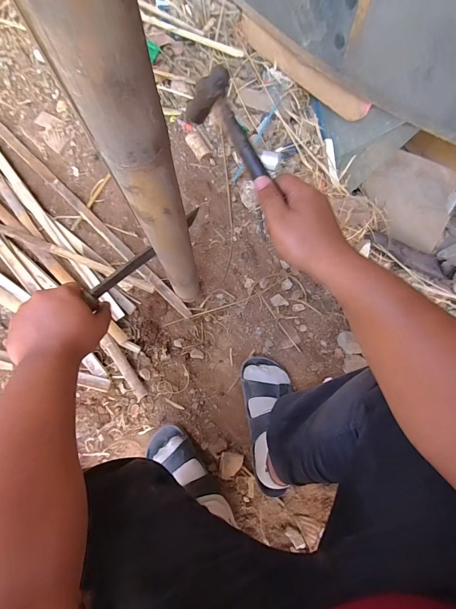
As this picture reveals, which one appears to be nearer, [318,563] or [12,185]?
[318,563]

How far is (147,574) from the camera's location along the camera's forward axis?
288 millimetres

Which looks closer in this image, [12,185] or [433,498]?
[433,498]

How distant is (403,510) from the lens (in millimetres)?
322

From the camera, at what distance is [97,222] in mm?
773

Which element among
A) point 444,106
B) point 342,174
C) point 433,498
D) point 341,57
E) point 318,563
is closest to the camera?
point 433,498

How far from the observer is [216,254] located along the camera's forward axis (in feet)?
2.517

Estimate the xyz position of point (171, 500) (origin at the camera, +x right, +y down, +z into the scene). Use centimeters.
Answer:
(-6.2, 21.3, 34.5)

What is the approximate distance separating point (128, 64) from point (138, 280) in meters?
0.536

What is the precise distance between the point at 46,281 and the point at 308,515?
30.12 inches

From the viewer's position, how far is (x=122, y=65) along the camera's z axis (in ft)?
0.627

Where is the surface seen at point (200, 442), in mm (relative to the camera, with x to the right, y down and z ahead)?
(-57, 290, 668)

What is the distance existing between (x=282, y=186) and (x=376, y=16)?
17.48 inches

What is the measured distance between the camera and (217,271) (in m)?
0.753

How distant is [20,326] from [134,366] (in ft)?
1.184

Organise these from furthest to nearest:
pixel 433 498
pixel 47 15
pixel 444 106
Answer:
1. pixel 444 106
2. pixel 433 498
3. pixel 47 15

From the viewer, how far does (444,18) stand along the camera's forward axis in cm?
46.5

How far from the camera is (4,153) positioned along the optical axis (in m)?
0.820

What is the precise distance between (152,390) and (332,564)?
45.3 cm

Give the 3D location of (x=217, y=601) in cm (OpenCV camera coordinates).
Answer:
(-1.0, 28.5, 30.6)

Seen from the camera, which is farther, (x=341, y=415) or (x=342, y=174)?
(x=342, y=174)

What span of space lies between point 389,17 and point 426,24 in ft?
0.213

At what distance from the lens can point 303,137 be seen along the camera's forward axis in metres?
0.766
